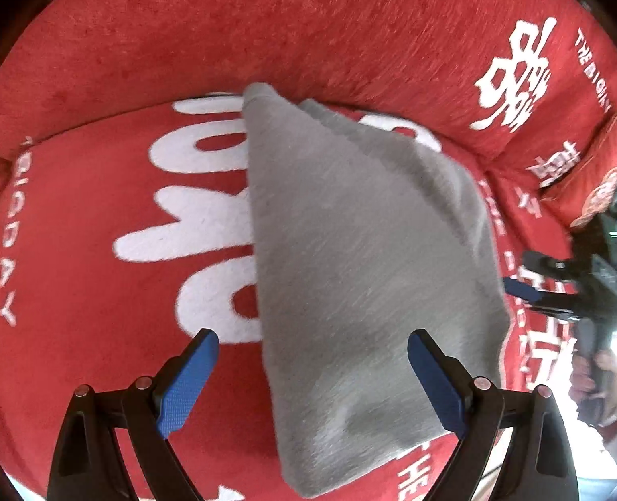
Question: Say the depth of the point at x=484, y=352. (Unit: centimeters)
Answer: 15.5 centimeters from the camera.

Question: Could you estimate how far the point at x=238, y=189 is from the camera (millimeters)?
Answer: 184 millimeters.

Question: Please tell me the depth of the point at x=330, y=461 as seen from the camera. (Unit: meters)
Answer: The point at x=330, y=461 sits about 0.104 meters away.

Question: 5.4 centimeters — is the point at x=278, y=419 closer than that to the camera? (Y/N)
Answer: N

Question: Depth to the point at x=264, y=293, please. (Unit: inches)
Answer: It's roughly 4.7 inches from the lens.

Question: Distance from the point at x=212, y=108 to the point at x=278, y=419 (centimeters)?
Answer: Around 25.3 centimeters, point to point.

